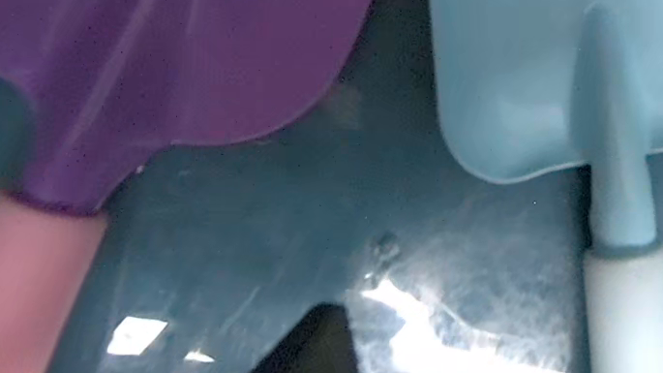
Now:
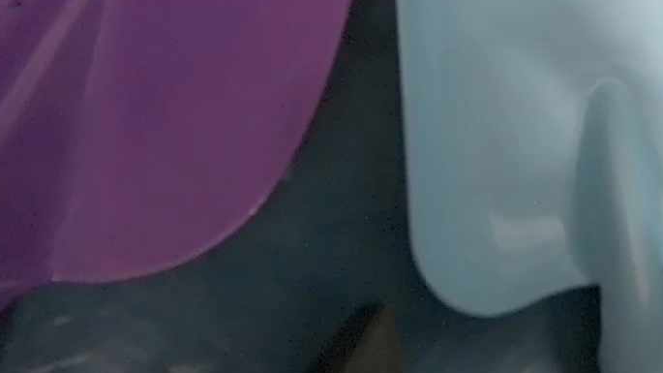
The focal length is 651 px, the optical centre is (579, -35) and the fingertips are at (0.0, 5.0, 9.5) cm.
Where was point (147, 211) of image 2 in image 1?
[243, 94]
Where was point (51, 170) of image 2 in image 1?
[172, 61]
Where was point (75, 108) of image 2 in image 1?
[186, 17]
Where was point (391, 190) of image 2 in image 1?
[426, 87]
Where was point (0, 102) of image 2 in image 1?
[135, 10]
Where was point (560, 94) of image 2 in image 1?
[559, 11]
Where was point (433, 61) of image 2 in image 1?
out of view
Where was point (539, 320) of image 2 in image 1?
[546, 191]
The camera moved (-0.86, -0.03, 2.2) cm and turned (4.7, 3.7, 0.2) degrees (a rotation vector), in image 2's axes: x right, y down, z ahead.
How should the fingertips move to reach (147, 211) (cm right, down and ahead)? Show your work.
Same point in image 1: (243, 94)
Lens distortion: small
With the camera's turn undone = (243, 94) rotated by (-4.7, -3.7, -0.2) degrees = (181, 158)
Shift in y = 158 - 211 = -53 px
Pixels from centre = 158 - (-35) = 193 px
Depth = (focal length × move down - pixels from centre × move ahead) / shift = (651 × (-0.03) - 193 × 2.2) / (-53) = (-19.53 - 424.6) / (-53) = -444.13 / (-53) = 8.4 cm
Right of the camera ≈ -5.6 cm
Down from the camera ≈ 3.0 cm
From the fingertips = (right, down, depth) - fingertips = (-5.6, 3.0, 8.4) - (0.0, 5.0, 9.5) = (-5.6, -2.0, -1.1) cm
Between the fingers? no
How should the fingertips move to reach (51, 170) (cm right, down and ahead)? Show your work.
Same point in image 1: (172, 61)
Lens distortion: small
With the camera's turn undone = (172, 61) rotated by (-4.7, -3.7, -0.2) degrees = (104, 124)
Shift in x = 104 - 51 = 53 px
Pixels from centre = 104 - 579 = -475 px
Depth = (focal length × move right - pixels from centre × move ahead) / shift = (651 × (-0.86) - (-475) × 2.2) / 53 = (-559.86 - (-1045)) / 53 = 485.14 / 53 = 9.2 cm
Right of the camera ≈ -7.5 cm
Down from the camera ≈ 2.7 cm
From the fingertips = (right, down, depth) - fingertips = (-7.5, 2.7, 9.2) - (0.0, 5.0, 9.5) = (-7.5, -2.3, -0.3) cm
Between the fingers? no
